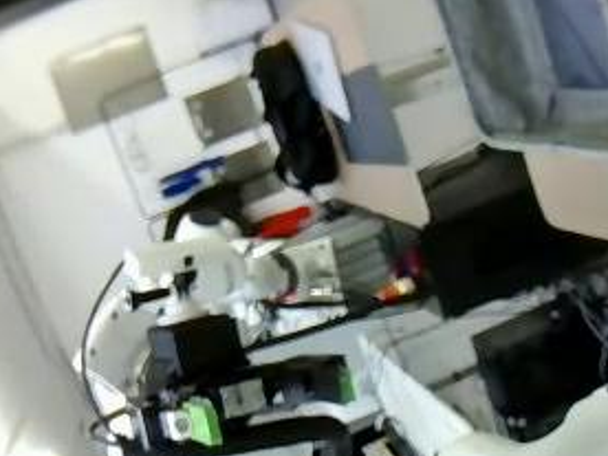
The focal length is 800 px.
Compute the depth of the spot at pixel 435,294 in camera coordinates. Tell me briefly.
=> Looks like 1.83m.
Compute the depth of the spot at pixel 210,1 in camera coordinates. Tell me briefly.
=> Looks like 6.15m.
Compute the depth of the spot at pixel 520,426 in camera coordinates. Tell me briefly.
=> Looks like 2.86m.
Compute the depth of the spot at pixel 340,263 in camera coordinates. Tell me briefly.
=> Looks like 2.18m.
Compute the depth of the spot at pixel 448,311 in camera coordinates. Tell me briefly.
=> Looks like 1.83m.
Compute the depth of the spot at pixel 12,294 in camera coordinates. Tell me briefly.
=> Looks like 5.37m.
How far off is the spot at pixel 179,122 from whoever took this picture? Tell me briefly.
=> 6.17m.
Judging from the image, how far is the spot at pixel 210,1 from the spot at pixel 448,311? Answer in a sentence.
=> It comes to 4.87m.
